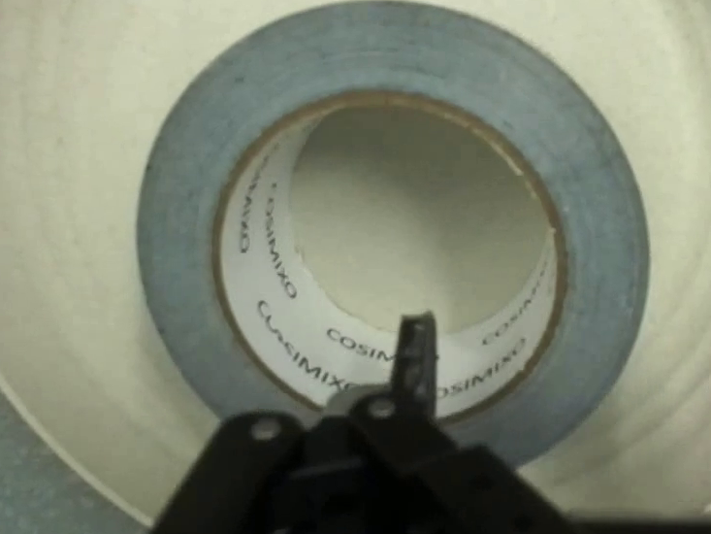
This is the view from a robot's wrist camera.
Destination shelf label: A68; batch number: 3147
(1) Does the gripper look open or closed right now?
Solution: It looks closed
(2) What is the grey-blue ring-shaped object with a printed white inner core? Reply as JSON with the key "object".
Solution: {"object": "roll of tape"}
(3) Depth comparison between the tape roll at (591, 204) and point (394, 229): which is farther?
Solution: Point (394, 229).
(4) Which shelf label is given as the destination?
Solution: A68
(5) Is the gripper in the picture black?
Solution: Yes, it's black
